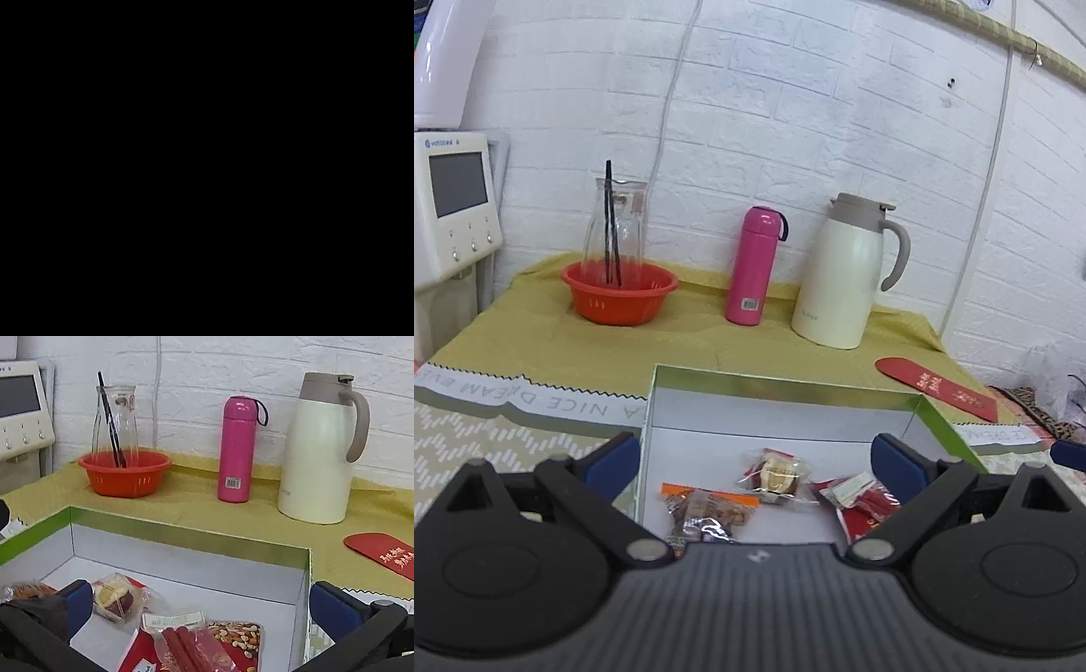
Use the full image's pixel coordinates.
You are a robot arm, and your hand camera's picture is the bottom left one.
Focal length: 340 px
**Question:** Of the pastry seen at (113, 597) and the box seen at (187, 538), which sits deeper in the scene?
**Answer:** box

**Question:** Please determine whether the spot at (413, 368) is closer to the camera than the nut packet seen at (241, 636). (Y/N)
**Answer:** N

**Question:** Find the real distance, not the image one, between the pastry seen at (113, 597) and the spot at (413, 368). (Unit: centimetres) Number only.
**Answer:** 65.8

**Question:** How far away does the sausage pack seen at (187, 643) sit from the point where this was shot in centimetres? Number only.
**Answer:** 25.5

